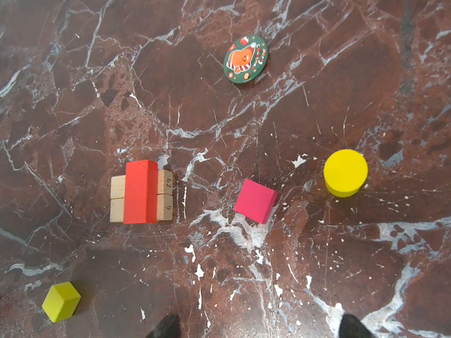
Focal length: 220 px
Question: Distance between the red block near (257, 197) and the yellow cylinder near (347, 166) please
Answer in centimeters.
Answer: 7.8 centimeters

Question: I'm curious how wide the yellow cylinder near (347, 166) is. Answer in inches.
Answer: 1.2 inches

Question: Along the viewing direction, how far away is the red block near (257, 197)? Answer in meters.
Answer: 0.199 meters

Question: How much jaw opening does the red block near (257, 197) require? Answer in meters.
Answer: 0.032 meters

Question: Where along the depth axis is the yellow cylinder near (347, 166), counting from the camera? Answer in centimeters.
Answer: 16.3 centimeters

